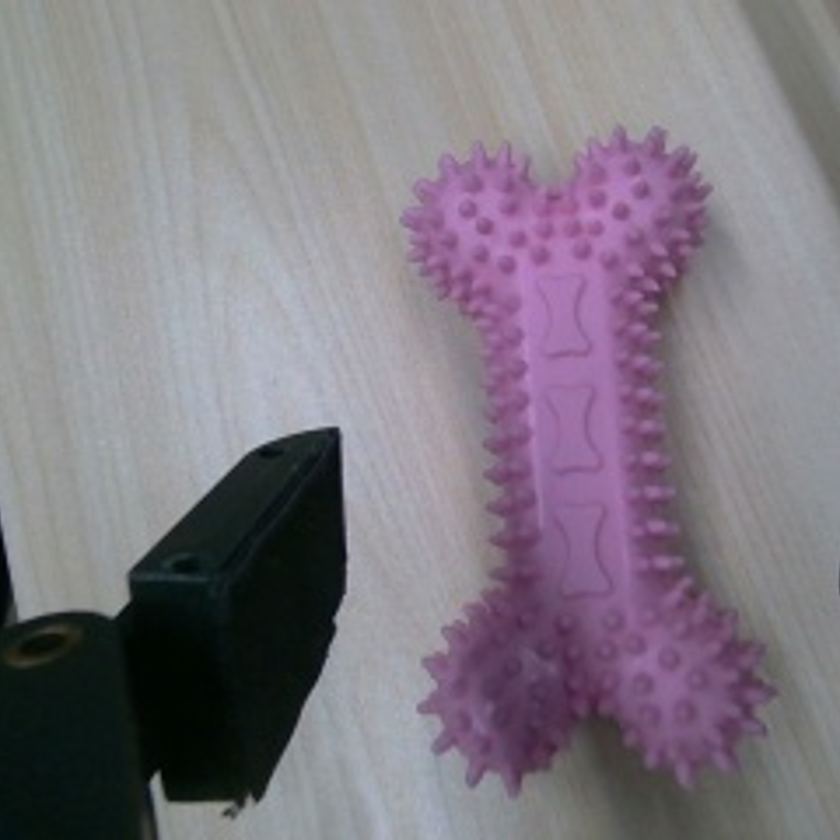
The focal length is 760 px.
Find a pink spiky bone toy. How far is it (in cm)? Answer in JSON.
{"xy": [596, 635], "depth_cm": 12.4}
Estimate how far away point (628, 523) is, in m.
0.128
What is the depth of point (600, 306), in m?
0.137
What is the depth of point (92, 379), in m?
0.174
